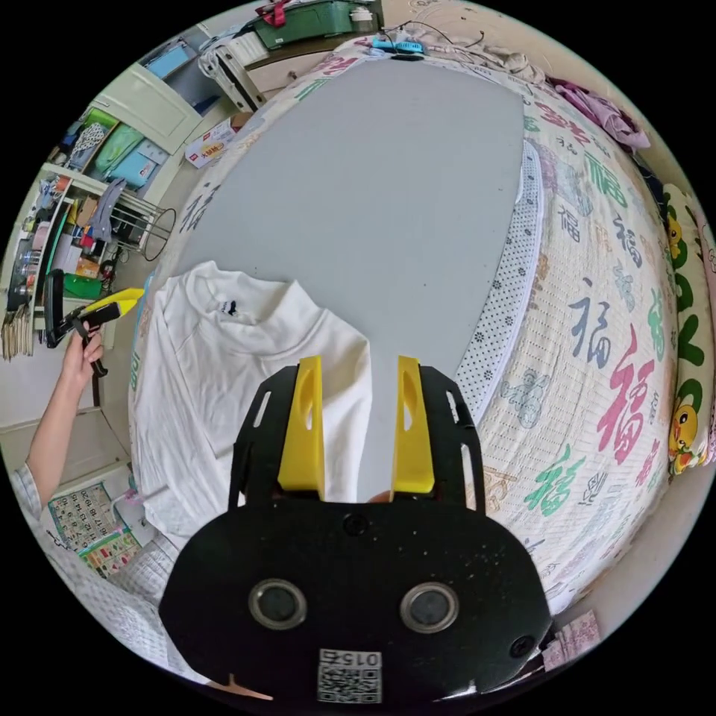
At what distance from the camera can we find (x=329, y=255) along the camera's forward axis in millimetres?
213

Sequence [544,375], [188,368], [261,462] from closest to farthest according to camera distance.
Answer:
[261,462], [544,375], [188,368]

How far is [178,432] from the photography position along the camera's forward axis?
0.827 ft

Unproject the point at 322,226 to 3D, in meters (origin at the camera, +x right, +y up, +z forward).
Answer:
(-0.043, 0.161, 0.212)

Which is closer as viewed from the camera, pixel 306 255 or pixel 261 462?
pixel 261 462

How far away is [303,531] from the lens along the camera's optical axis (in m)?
0.042

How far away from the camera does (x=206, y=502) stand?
10.03 inches

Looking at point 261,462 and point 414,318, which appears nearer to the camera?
point 261,462

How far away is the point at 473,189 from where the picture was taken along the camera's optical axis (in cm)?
18.2

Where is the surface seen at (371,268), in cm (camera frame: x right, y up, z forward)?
(1.3, 10.1, 20.7)

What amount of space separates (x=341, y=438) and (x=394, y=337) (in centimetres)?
12.1

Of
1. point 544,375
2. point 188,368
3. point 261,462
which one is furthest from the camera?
point 188,368

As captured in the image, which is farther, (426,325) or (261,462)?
(426,325)

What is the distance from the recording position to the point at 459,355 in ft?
0.653

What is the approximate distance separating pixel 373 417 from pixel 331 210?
9.54 inches

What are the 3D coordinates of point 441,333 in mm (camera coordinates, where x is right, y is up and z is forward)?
(82, 31, 201)

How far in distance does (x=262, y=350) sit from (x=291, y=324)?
1.84 inches

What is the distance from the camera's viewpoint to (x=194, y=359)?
0.244 m

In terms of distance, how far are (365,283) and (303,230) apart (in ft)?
0.345

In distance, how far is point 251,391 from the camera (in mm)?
233

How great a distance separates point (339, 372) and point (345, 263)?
11.6 centimetres

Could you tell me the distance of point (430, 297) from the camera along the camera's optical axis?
0.200 meters

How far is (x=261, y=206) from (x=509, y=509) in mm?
528
